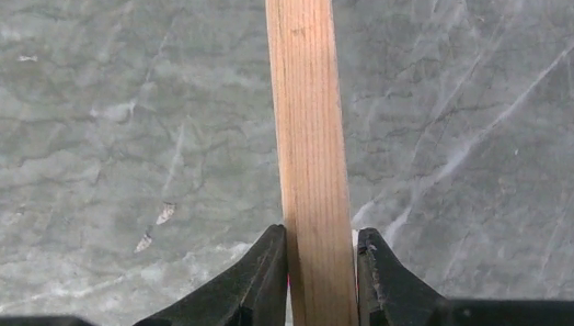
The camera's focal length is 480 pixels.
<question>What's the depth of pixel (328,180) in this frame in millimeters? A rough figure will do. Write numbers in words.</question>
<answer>one hundred twenty-six millimetres</answer>
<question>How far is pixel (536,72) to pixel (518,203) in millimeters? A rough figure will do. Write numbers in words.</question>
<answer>fifty-nine millimetres</answer>
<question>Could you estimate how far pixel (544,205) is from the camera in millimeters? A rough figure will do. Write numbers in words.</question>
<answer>two hundred one millimetres</answer>
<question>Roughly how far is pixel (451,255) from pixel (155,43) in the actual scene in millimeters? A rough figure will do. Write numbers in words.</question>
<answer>one hundred fifty-two millimetres</answer>
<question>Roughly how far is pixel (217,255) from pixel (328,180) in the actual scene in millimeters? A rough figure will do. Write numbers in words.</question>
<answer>eighty-nine millimetres</answer>
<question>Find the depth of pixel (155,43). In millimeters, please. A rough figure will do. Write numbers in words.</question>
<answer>one hundred ninety-nine millimetres</answer>
